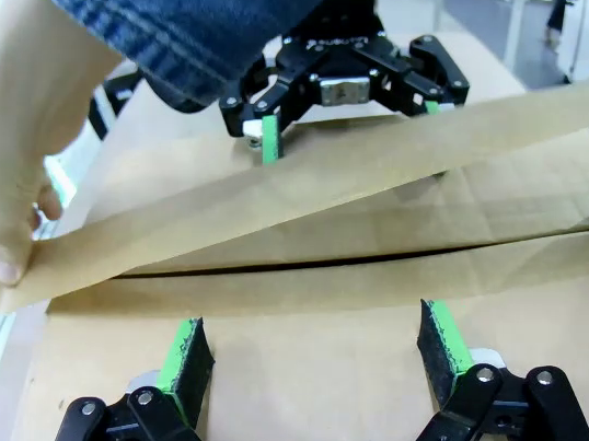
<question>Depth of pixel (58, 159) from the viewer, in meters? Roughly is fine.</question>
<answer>0.58 metres.</answer>
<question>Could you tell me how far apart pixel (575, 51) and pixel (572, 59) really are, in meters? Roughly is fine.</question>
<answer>0.07 metres.</answer>
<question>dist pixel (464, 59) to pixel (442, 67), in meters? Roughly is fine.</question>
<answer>0.42 metres.</answer>
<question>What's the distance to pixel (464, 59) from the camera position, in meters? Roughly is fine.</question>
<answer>0.56 metres.</answer>
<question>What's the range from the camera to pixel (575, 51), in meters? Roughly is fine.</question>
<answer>1.89 metres.</answer>
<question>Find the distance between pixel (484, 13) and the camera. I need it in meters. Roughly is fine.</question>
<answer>2.90 metres.</answer>
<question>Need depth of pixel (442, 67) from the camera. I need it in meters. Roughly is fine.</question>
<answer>0.22 metres.</answer>
